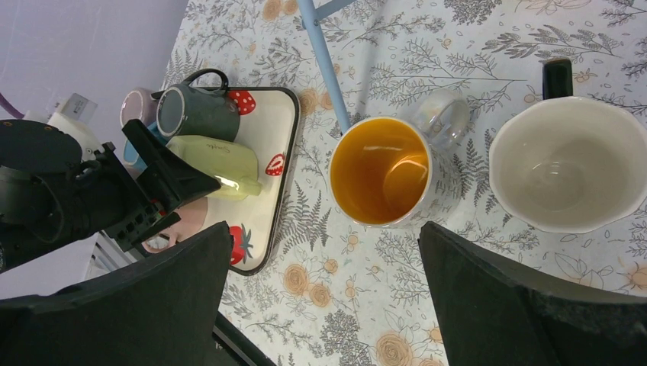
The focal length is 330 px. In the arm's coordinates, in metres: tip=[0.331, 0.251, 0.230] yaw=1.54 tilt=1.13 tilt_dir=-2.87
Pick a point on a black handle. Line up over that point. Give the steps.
Black handle: at (558, 70)
Where the gripper would land: (446, 235)
Gap right in the picture ≈ 0.102 m
Gap up in the picture ≈ 0.102 m
Picture right, in the arm's axes = (cos(yaw), sin(yaw)) = (cos(1.54), sin(1.54)) = (0.031, 1.000)
Picture up, in the arm's axes = (-sin(yaw), cos(yaw)) = (-1.000, 0.031)
Move = gap right * picture right + gap up * picture up = 0.102 * (0.031, 1.000) + 0.102 * (-1.000, 0.031) = (-0.099, 0.105) m
Target = tip + move = (0.331, 0.251) + (-0.099, 0.105) = (0.232, 0.356) m
Length of the move = sqrt((-0.099)^2 + 0.105^2) = 0.144 m
Lined up before moving (within 0.02 m)? 0.144 >= 0.02, so no
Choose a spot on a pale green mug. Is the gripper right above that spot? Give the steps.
Pale green mug: at (223, 159)
Where the gripper would land: (446, 235)
Gap right in the picture ≈ -0.262 m
Gap up in the picture ≈ 0.102 m
Picture right, in the arm's axes = (cos(yaw), sin(yaw)) = (cos(1.54), sin(1.54)) = (0.031, 1.000)
Picture up, in the arm's axes = (-sin(yaw), cos(yaw)) = (-1.000, 0.031)
Move = gap right * picture right + gap up * picture up = -0.262 * (0.031, 1.000) + 0.102 * (-1.000, 0.031) = (-0.110, -0.259) m
Target = tip + move = (0.331, 0.251) + (-0.110, -0.259) = (0.221, -0.008) m
Length of the move = sqrt((-0.110)^2 + (-0.259)^2) = 0.281 m
Lined up (within 0.02 m)? 0.281 >= 0.02, so no
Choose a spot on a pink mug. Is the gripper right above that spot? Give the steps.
Pink mug: at (191, 213)
Where the gripper would land: (446, 235)
Gap right in the picture ≈ -0.372 m
Gap up in the picture ≈ 0.040 m
Picture right, in the arm's axes = (cos(yaw), sin(yaw)) = (cos(1.54), sin(1.54)) = (0.031, 1.000)
Picture up, in the arm's axes = (-sin(yaw), cos(yaw)) = (-1.000, 0.031)
Move = gap right * picture right + gap up * picture up = -0.372 * (0.031, 1.000) + 0.040 * (-1.000, 0.031) = (-0.052, -0.371) m
Target = tip + move = (0.331, 0.251) + (-0.052, -0.371) = (0.279, -0.120) m
Length of the move = sqrt((-0.052)^2 + (-0.371)^2) = 0.375 m
Lined up (within 0.02 m)? 0.375 >= 0.02, so no
